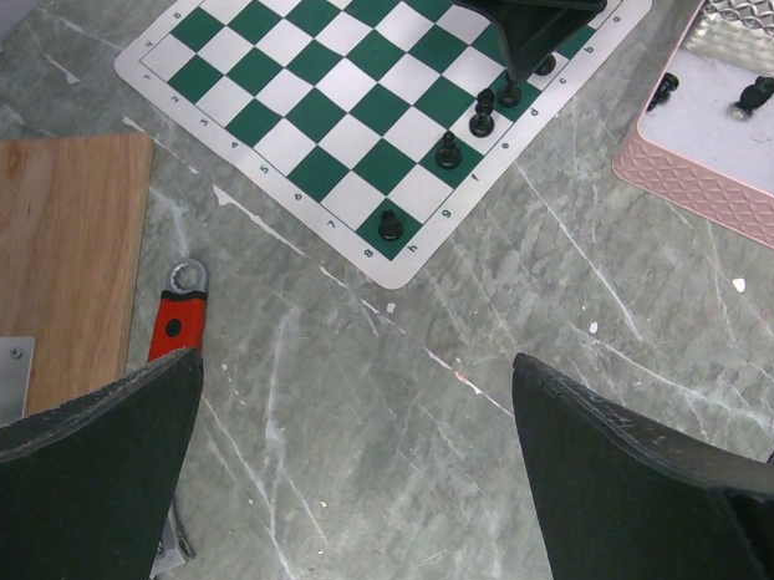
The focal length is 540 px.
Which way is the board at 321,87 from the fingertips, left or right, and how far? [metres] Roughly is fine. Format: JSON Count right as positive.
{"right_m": -0.04}
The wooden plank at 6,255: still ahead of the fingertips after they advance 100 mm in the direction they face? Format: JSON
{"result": true}
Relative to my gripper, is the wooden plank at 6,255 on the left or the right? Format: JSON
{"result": "left"}
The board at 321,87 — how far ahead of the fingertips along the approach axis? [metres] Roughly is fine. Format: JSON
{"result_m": 0.34}
